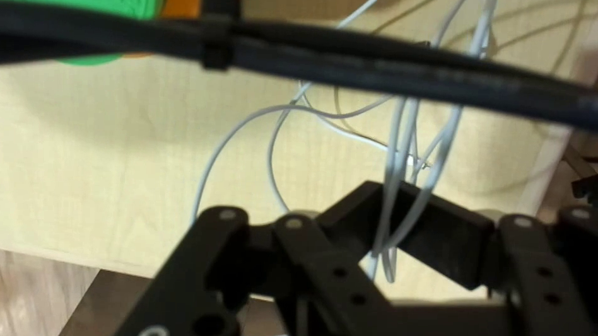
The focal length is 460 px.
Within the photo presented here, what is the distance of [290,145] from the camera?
416 mm

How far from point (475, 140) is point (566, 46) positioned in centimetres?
9.7

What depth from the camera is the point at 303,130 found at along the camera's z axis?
40.8 cm

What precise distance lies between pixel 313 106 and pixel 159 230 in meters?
0.211

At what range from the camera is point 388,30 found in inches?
14.17

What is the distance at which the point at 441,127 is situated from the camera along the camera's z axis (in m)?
0.380

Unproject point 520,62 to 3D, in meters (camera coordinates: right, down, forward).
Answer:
(0.172, -0.082, 0.357)

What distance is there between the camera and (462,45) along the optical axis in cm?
35.7

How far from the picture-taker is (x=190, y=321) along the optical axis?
9.0 centimetres

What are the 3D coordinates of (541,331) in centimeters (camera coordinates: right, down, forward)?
(4.2, 2.8, 8.0)

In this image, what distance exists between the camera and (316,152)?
0.416 meters

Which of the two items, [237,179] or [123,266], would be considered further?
[123,266]

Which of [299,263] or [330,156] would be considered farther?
[330,156]

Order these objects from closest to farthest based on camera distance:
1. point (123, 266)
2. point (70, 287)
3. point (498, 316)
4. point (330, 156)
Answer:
1. point (498, 316)
2. point (330, 156)
3. point (123, 266)
4. point (70, 287)

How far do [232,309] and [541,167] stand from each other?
36.2cm

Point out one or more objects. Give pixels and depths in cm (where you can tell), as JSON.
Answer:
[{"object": "table", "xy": [82, 180], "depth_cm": 46.1}, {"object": "white cable", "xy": [393, 148]}]

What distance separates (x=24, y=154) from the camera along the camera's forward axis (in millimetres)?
455

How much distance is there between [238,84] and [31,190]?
0.832 ft
